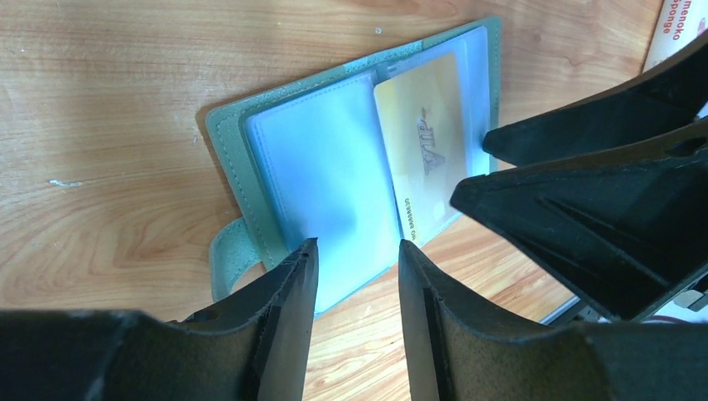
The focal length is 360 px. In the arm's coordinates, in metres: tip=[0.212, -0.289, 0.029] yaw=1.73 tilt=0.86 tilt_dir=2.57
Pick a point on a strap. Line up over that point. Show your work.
Strap: pixel (235, 256)
Where the gripper would land: (335, 234)
Error right in the image ≈ -0.044 m
Error up in the image ≈ -0.001 m
Image right, in the arm's axes = (cos(yaw), sin(yaw)) = (cos(1.73), sin(1.73)) = (-0.159, 0.987)
Image up, in the arm's axes = (-sin(yaw), cos(yaw)) = (-0.987, -0.159)
Move = error right × image right + error up × image up = -0.044 × (-0.159, 0.987) + (-0.001) × (-0.987, -0.159) = (0.008, -0.043) m
Goal = tip + move = (0.212, -0.289) + (0.008, -0.043) = (0.220, -0.332) m
Length of the move = √(0.008² + (-0.043)²) = 0.044 m
Lined up before moving (within 0.02 m)? 0.044 ≥ 0.02, so no
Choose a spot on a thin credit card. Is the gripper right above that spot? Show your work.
Thin credit card: pixel (419, 108)
Where the gripper would land: (335, 234)
Error right in the image ≈ 0.044 m
Error up in the image ≈ 0.055 m
Image right, in the arm's axes = (cos(yaw), sin(yaw)) = (cos(1.73), sin(1.73)) = (-0.159, 0.987)
Image up, in the arm's axes = (-sin(yaw), cos(yaw)) = (-0.987, -0.159)
Move = error right × image right + error up × image up = 0.044 × (-0.159, 0.987) + 0.055 × (-0.987, -0.159) = (-0.061, 0.035) m
Goal = tip + move = (0.212, -0.289) + (-0.061, 0.035) = (0.151, -0.254) m
Length of the move = √((-0.061)² + 0.035²) = 0.070 m
Lined up (within 0.02 m)? 0.070 ≥ 0.02, so no
